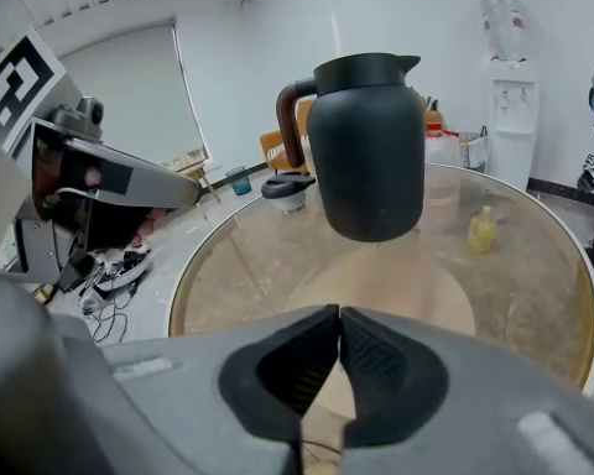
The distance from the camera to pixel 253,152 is 2.84 metres.
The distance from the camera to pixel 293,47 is 1.59 metres.
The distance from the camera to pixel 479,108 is 0.73 metres.
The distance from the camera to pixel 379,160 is 0.15 metres.
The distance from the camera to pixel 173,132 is 2.23 metres.
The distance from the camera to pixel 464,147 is 0.62 metres.
